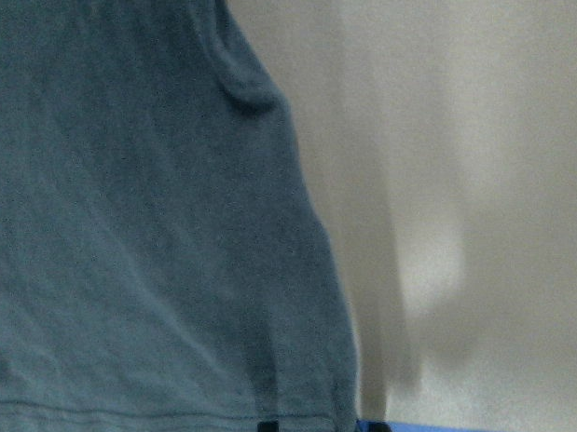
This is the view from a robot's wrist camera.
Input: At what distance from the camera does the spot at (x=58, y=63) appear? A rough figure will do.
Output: about 146 mm
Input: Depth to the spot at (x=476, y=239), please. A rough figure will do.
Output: about 129 mm
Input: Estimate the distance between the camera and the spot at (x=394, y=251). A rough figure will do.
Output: about 136 mm
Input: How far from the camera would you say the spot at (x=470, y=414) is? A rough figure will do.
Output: about 145 mm
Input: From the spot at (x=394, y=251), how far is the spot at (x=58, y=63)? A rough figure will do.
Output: about 129 mm
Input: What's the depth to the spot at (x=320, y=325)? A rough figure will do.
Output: about 142 mm
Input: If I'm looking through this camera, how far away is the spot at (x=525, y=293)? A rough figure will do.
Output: about 130 mm
